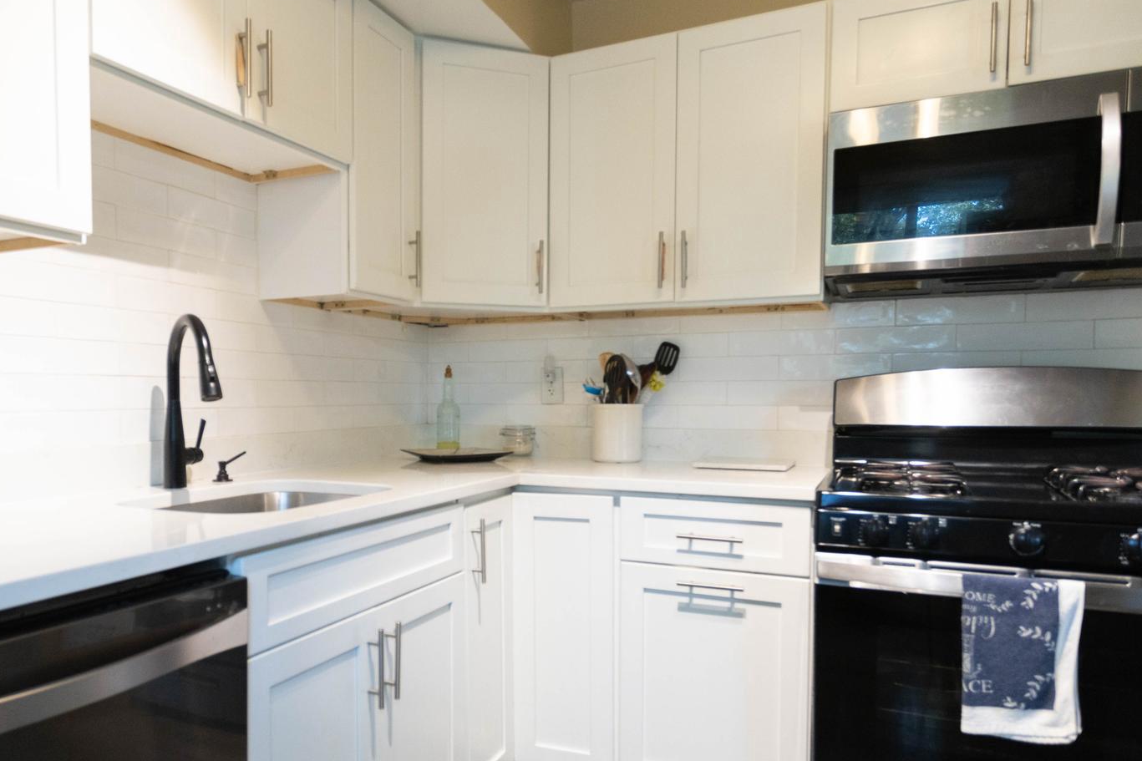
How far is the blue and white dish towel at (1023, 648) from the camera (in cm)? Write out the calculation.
Edge pixels: (1025, 576), (1025, 742)
Actual span ≈ 34.1 cm
Span in the image = 742 − 576 = 166 px
Focal length ≈ 780 px
Distance = focal length × actual span / span in the image = 780 × 34.1 / 166 = 160.2 cm
